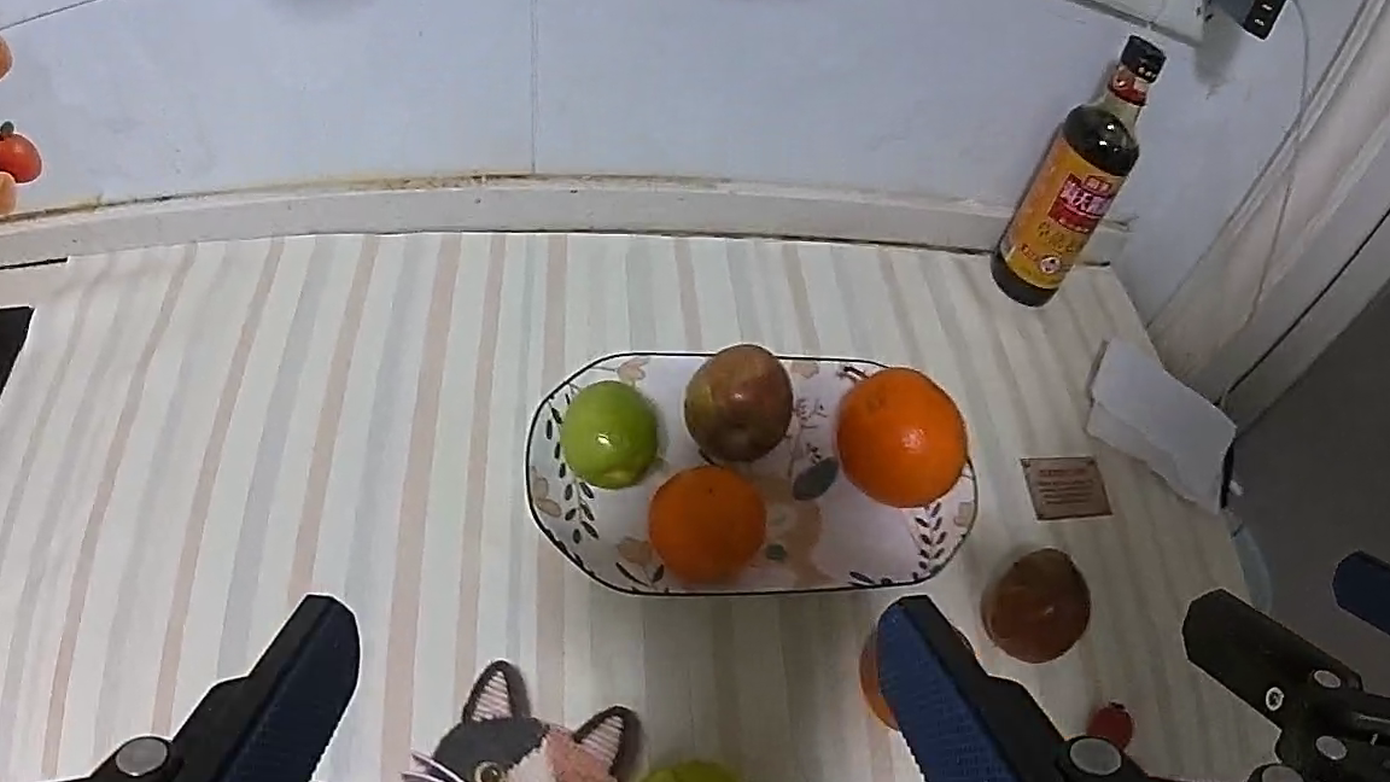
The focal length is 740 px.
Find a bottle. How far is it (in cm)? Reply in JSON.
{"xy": [1093, 152], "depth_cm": 43.1}
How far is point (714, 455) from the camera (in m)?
0.430
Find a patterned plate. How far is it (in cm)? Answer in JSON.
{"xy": [833, 538], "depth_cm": 42.3}
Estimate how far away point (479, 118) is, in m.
0.484
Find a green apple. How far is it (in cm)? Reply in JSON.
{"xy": [611, 441], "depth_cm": 39.7}
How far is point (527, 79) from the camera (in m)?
0.460
